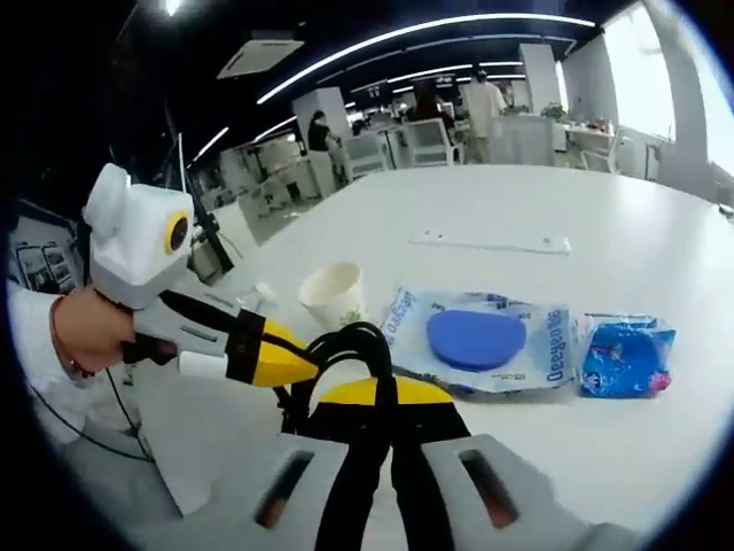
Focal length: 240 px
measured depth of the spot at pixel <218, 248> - 0.65 metres
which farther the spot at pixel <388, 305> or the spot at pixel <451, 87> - the spot at pixel <451, 87>
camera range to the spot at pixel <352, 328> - 0.17 metres
